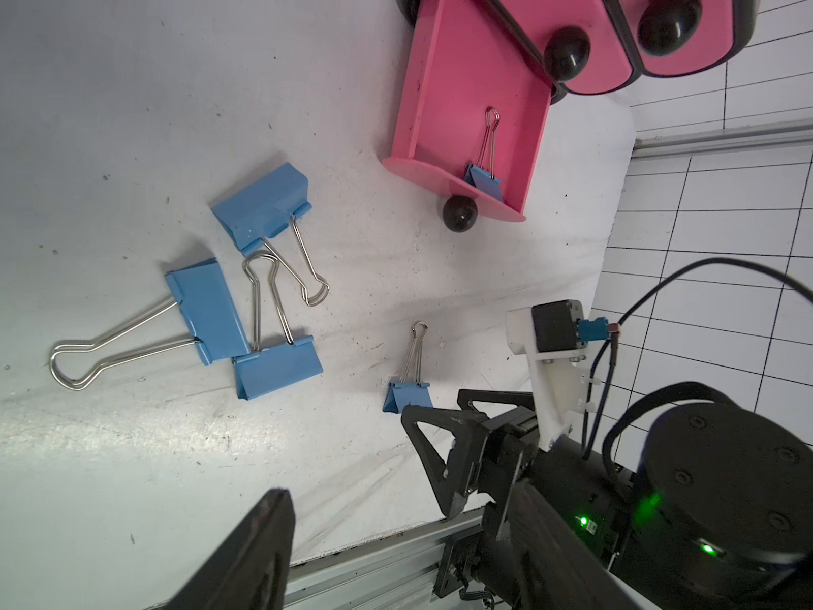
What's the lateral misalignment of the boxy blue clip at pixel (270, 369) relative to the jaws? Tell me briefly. Best guess: 0.073 metres left.
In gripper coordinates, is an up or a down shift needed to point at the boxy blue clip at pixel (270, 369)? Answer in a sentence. Go down.
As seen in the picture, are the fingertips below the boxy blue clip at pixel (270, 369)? Yes.
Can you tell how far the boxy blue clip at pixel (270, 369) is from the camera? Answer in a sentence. The depth is 0.214 metres.
